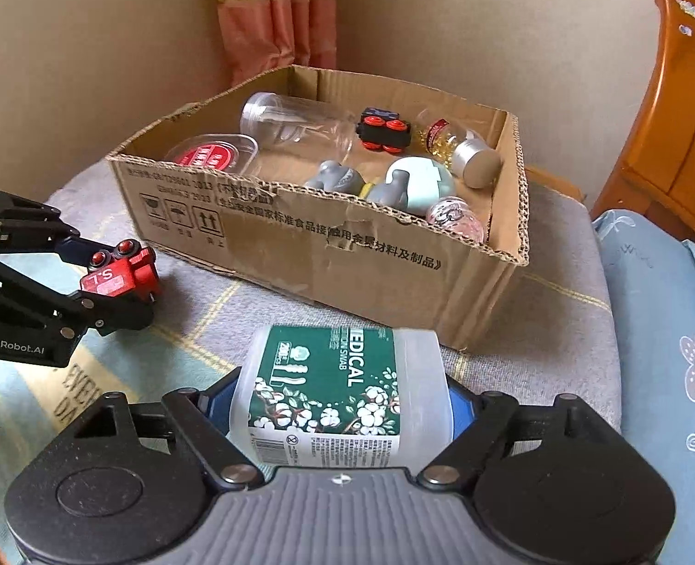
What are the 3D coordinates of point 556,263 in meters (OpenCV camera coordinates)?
(0.176, -0.018, 0.250)

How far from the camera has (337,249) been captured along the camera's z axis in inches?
6.39

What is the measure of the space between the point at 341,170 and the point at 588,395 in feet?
0.71

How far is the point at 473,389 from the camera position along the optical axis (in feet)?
0.58

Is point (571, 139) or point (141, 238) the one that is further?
point (571, 139)

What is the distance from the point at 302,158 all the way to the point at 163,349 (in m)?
0.20

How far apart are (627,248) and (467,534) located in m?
0.62

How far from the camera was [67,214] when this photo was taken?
10.01 inches

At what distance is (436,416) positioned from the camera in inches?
3.93

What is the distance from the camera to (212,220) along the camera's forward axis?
0.595ft

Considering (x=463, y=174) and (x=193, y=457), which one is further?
(x=463, y=174)

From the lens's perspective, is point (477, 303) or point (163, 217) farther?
point (163, 217)

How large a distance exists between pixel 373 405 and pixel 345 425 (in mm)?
11

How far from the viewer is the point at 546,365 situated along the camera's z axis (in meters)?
0.19

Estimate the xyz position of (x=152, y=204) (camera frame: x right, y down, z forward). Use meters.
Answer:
(-0.126, -0.051, 0.193)

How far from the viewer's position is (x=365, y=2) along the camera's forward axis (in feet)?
2.18

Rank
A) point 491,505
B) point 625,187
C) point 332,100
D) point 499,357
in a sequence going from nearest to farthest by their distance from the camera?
point 491,505
point 499,357
point 332,100
point 625,187

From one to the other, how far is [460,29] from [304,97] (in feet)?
1.90

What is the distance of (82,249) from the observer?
0.560 feet

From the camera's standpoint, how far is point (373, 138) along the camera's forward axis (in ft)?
1.01

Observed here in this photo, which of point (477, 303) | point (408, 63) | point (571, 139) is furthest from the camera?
point (408, 63)

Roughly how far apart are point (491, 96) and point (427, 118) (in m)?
0.56

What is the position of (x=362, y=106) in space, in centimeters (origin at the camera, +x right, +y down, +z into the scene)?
(1.7, -19.4, 34.3)
